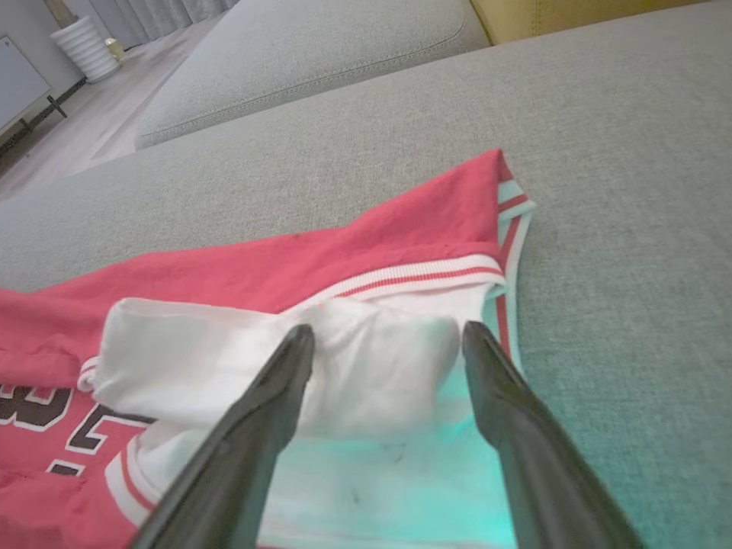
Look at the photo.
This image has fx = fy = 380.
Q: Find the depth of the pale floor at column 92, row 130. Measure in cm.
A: 204.9
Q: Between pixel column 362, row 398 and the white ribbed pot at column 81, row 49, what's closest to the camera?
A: pixel column 362, row 398
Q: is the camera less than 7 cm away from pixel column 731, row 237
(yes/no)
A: no
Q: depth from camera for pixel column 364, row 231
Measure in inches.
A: 6.2
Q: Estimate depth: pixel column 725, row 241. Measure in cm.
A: 13.4
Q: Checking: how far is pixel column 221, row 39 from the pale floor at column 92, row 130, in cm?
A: 183.0
